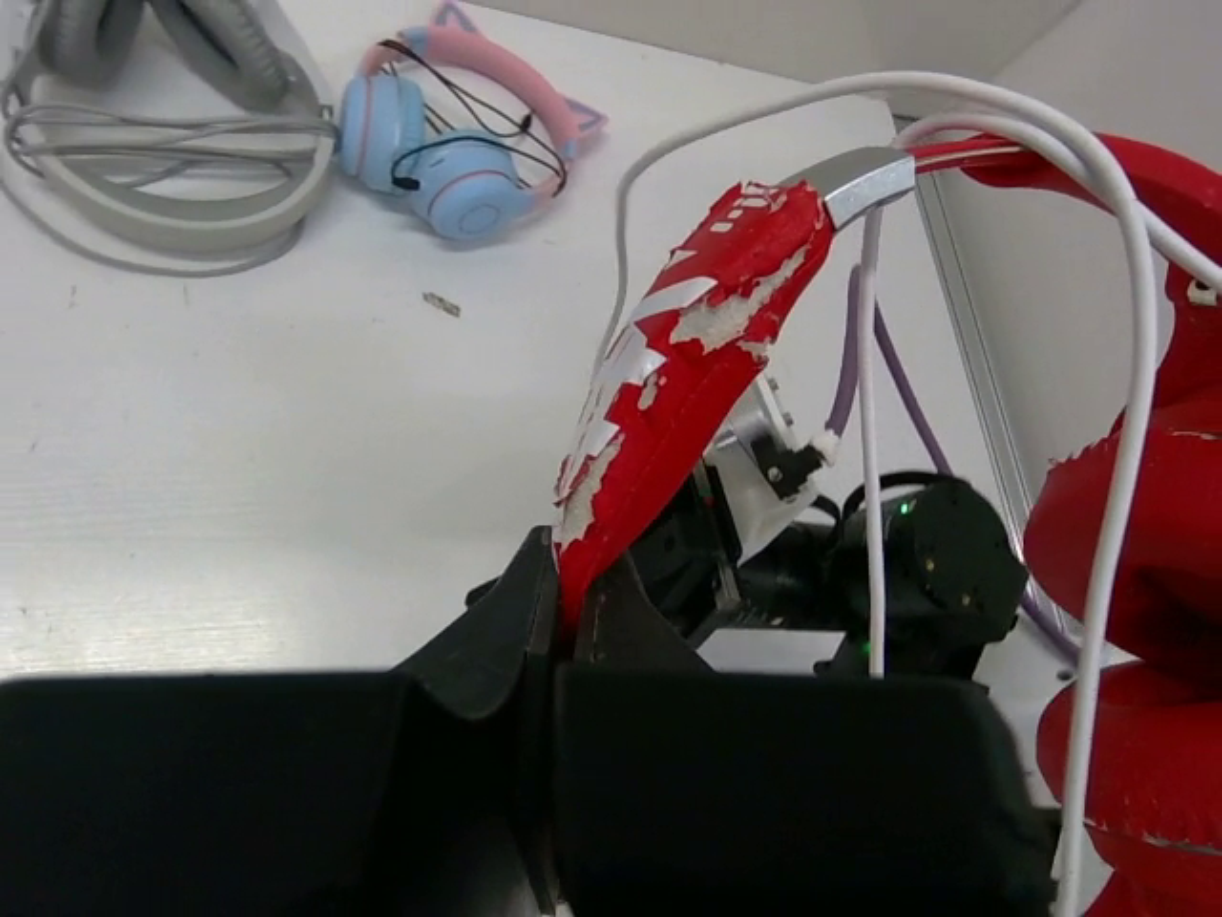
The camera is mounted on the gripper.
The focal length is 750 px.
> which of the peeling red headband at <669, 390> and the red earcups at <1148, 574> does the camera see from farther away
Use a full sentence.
Ranking the peeling red headband at <669, 390> and the red earcups at <1148, 574> by depth, the farther comes out as the red earcups.
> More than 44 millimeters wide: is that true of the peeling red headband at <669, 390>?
No
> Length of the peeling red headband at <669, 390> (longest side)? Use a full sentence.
The estimated length of the peeling red headband at <669, 390> is 6.3 centimeters.
